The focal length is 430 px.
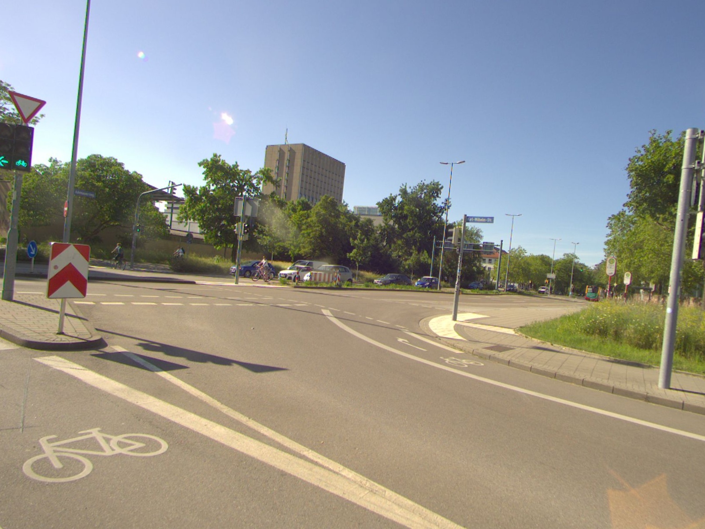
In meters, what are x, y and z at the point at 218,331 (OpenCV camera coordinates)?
(-2.69, 1.29, 8.88)

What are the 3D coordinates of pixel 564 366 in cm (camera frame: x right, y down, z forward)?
(446, 208, 889)

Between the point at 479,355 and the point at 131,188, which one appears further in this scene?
the point at 131,188

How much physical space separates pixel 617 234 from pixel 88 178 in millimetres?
62903

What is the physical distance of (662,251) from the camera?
46.1 meters

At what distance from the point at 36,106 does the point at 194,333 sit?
16.6ft

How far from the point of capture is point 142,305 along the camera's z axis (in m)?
10.8

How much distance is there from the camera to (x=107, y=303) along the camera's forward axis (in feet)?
34.6

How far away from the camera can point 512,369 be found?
861 centimetres

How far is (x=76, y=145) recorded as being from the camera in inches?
681

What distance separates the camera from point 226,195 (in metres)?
46.9

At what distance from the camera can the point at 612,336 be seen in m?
11.7

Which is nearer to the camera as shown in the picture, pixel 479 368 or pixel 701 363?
pixel 479 368

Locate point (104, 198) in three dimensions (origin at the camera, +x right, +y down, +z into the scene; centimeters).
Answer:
(-1853, -475, 3376)

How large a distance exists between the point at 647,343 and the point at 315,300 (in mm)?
11194

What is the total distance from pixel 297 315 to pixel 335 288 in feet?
49.9

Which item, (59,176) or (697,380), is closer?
(697,380)

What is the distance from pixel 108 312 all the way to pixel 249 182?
4463 cm

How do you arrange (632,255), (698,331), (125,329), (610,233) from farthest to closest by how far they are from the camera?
(610,233) > (632,255) > (698,331) > (125,329)

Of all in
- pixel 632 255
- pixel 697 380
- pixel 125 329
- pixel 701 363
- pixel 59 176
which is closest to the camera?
pixel 125 329

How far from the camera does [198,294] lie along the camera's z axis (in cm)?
1563

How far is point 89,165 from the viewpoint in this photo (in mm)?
35930

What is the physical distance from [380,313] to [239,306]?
4711 mm
